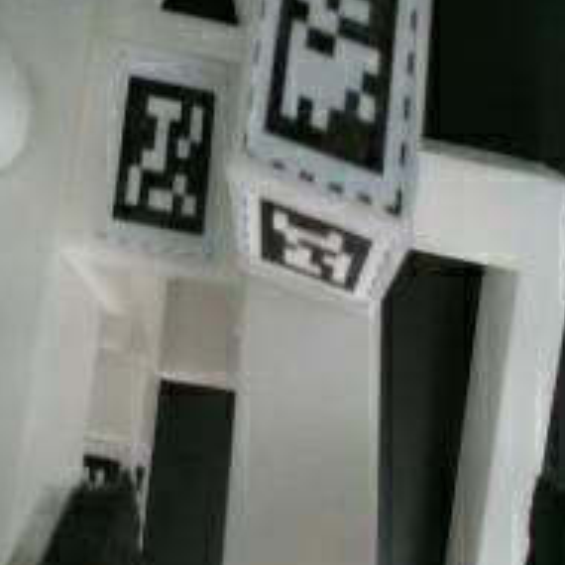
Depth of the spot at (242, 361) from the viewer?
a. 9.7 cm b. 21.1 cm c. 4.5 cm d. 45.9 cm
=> a
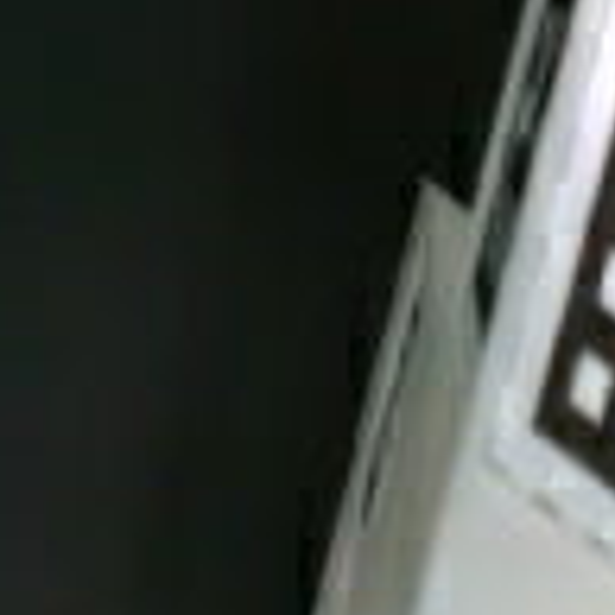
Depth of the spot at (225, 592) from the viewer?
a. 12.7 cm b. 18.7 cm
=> b
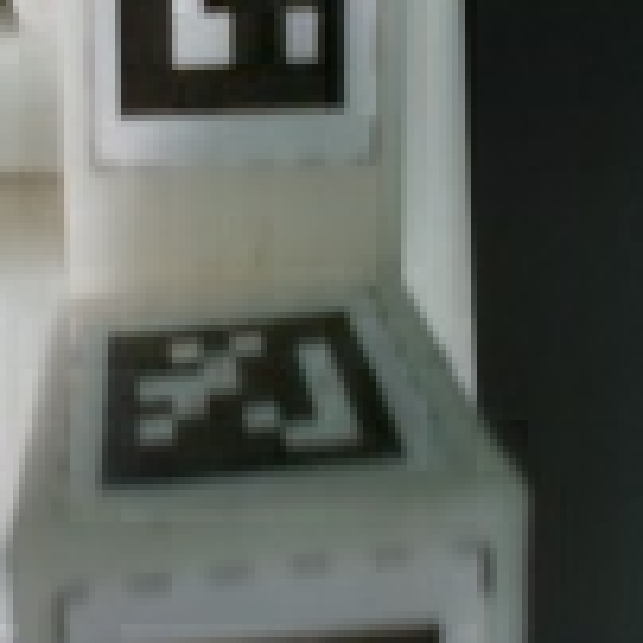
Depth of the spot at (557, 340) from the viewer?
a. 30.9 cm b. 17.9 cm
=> b
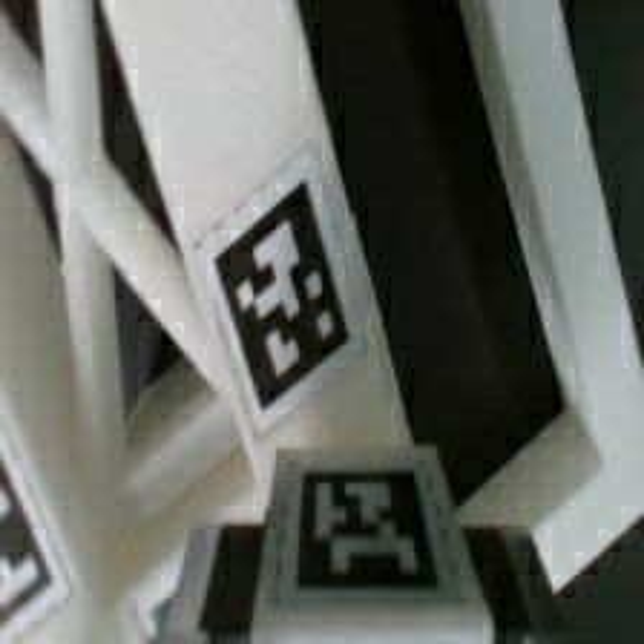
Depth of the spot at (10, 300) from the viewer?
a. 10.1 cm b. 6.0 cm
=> a
